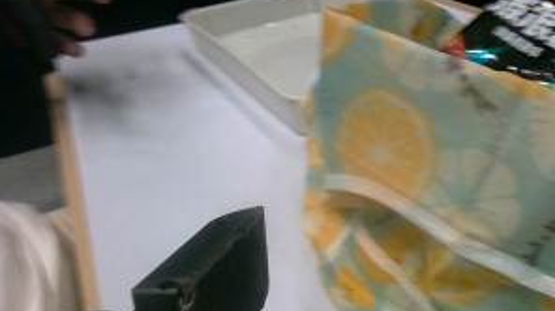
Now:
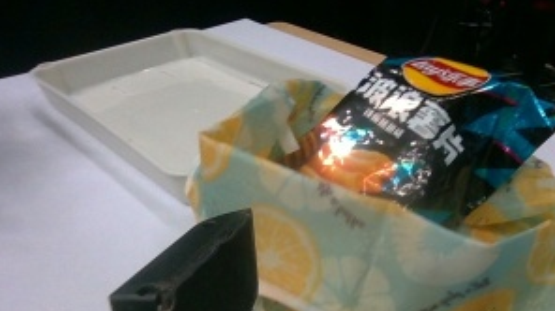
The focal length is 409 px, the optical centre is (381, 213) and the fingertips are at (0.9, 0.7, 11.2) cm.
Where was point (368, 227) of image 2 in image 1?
[501, 112]
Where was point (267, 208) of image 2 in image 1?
[384, 92]
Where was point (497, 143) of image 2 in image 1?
out of view
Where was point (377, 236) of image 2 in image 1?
[511, 124]
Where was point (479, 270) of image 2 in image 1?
out of view
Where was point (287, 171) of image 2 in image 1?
[414, 44]
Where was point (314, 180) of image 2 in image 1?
[443, 54]
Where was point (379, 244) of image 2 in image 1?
[512, 133]
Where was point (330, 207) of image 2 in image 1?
[459, 86]
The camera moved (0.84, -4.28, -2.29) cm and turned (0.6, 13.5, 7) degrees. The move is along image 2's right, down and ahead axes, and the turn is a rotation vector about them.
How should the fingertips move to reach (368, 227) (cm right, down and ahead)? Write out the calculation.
In image 1: (501, 112)
Lens distortion: small
Corrected for the turn = (501, 112) rotated by (-0.6, -13.5, -7) degrees = (389, 113)
Parallax in y = 113 - 227 = -114 px
Pixels from centre = 113 - 213 = -100 px
Depth = (focal length * move down - pixels from centre * move ahead) / parallax = (409 * (-4.28) - (-100) * (-2.29)) / (-114) = (-1750.52 - 229) / (-114) = -1979.52 / (-114) = 17.4 cm
Right of the camera = (x - centre x) * depth / focal length = (368 - 381) * 17.4 / 409 = -0.6 cm
Down from the camera = (y - centre y) * depth / focal length = (227 - 213) * 17.4 / 409 = 0.6 cm
From the fingertips = (right, down, depth) - fingertips = (-0.6, 0.6, 17.4) - (0.9, 0.7, 11.2) = (-1.5, -0.1, 6.2) cm
Is that point where the fingertips would close? no
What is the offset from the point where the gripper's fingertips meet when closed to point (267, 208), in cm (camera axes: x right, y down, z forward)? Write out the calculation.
In image 1: (384, 92)
Lens distortion: small
Corrected for the turn = (384, 92) rotated by (-0.6, -13.5, -7) degrees = (271, 100)
Parallax in y = 100 - 208 = -108 px
Pixels from centre = 100 - 213 = -113 px
Depth = (focal length * move down - pixels from centre * move ahead) / parallax = (409 * (-4.28) - (-113) * (-2.29)) / (-108) = (-1750.52 - 258.77) / (-108) = -2009.29 / (-108) = 18.6 cm
Right of the camera = (x - centre x) * depth / focal length = (267 - 381) * 18.6 / 409 = -5.2 cm
Down from the camera = (y - centre y) * depth / focal length = (208 - 213) * 18.6 / 409 = -0.2 cm
From the fingertips = (right, down, depth) - fingertips = (-5.2, -0.2, 18.6) - (0.9, 0.7, 11.2) = (-6.1, -0.9, 7.4) cm
Is that point where the fingertips would close? no
